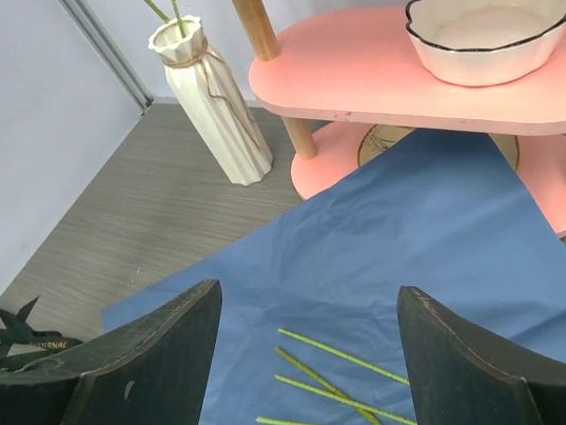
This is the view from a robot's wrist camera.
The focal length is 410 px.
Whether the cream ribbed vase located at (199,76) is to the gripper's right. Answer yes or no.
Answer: No.
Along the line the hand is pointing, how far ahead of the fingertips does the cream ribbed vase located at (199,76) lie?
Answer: About 399 millimeters.
